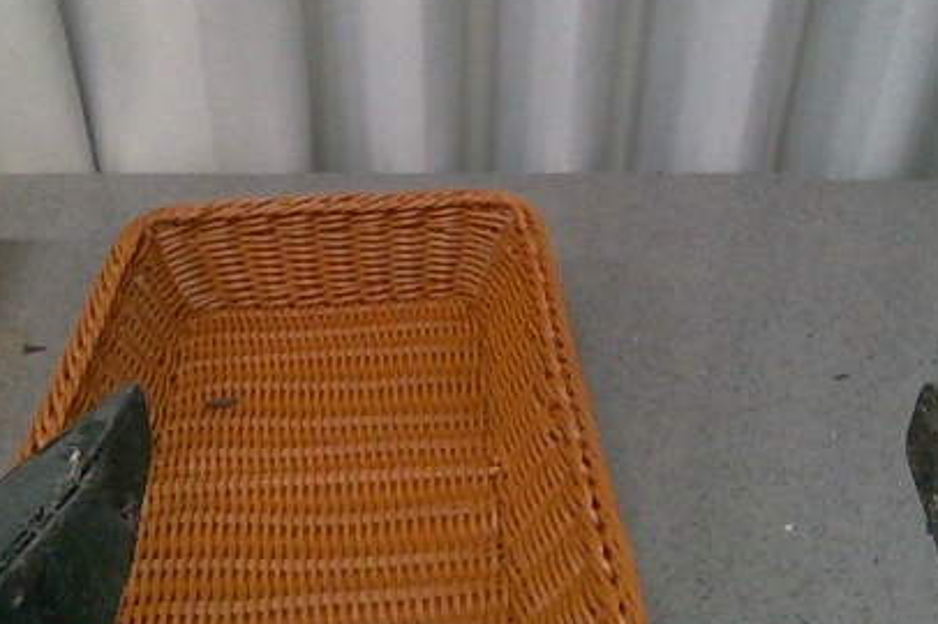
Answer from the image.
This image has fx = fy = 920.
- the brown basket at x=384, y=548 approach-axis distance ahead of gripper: 19.7 centimeters
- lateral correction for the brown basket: left
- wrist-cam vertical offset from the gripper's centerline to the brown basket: down by 26.5 centimeters
